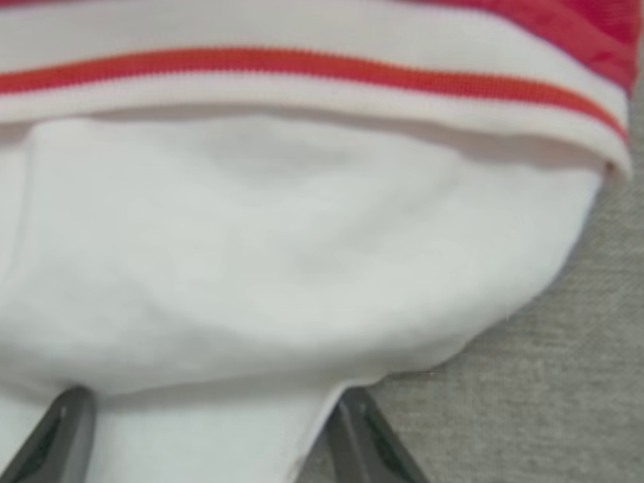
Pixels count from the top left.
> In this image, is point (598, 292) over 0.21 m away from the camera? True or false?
false
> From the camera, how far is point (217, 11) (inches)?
about 3 in
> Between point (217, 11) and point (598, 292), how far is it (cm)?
about 7 cm
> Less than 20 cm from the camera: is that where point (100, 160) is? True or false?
true
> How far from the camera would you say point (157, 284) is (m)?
about 0.07 m
